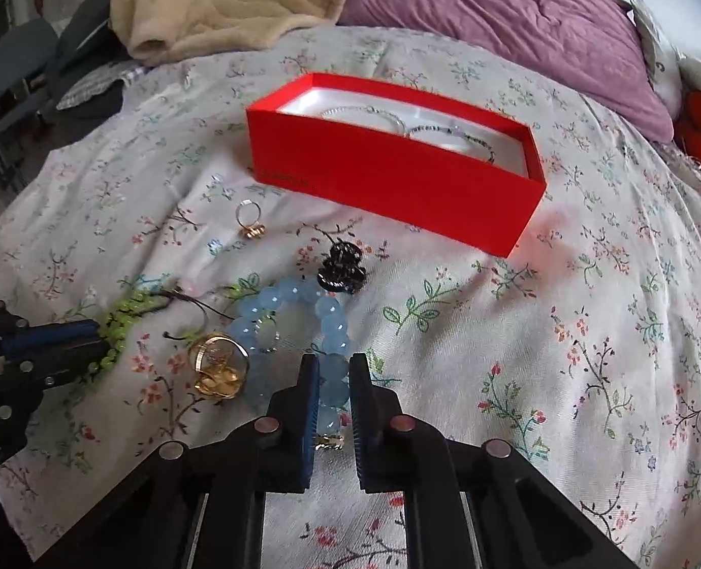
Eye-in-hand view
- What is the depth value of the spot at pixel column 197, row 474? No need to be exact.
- ~58mm
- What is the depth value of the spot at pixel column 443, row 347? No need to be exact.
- ~141mm
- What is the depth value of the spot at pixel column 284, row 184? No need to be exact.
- ~201mm
